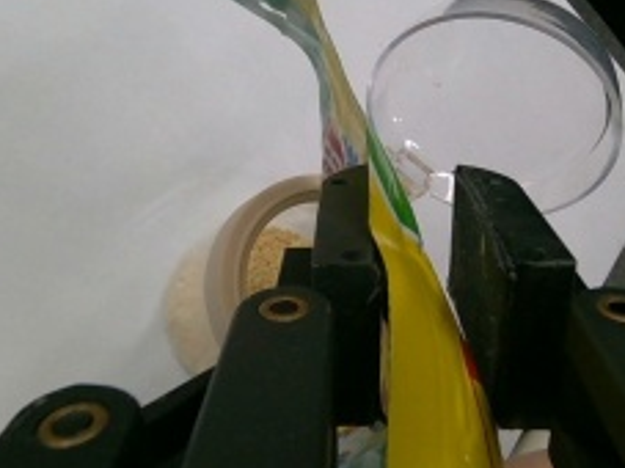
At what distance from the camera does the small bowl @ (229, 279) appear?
19.6 centimeters

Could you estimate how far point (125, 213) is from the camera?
27.8 centimeters

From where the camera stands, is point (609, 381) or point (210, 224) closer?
point (609, 381)

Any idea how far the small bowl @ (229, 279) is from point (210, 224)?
10.1 centimeters

